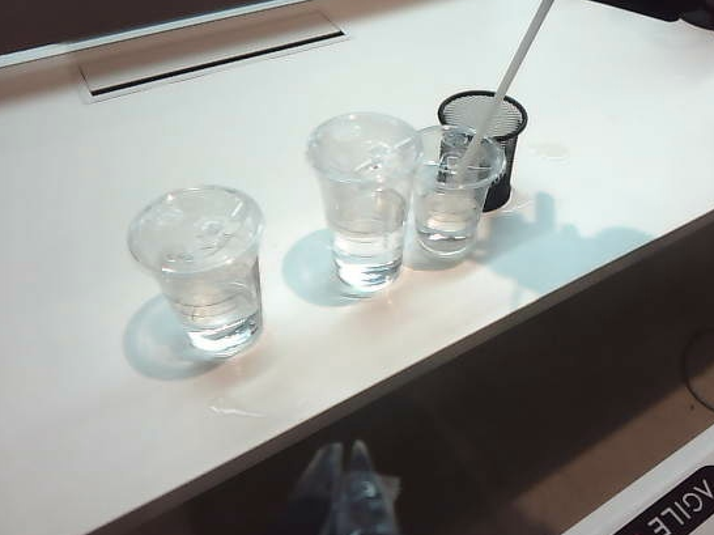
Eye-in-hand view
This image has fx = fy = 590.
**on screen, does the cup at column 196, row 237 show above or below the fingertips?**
above

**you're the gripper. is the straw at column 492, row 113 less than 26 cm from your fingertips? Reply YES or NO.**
NO

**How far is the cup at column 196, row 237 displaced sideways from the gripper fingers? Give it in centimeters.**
14.7 cm left

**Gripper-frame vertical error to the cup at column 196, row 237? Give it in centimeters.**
13.8 cm down

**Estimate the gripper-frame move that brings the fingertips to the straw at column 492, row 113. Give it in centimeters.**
8.0 cm right, 7.5 cm down, 42.0 cm forward

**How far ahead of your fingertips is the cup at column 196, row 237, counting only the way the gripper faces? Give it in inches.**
12.5 in

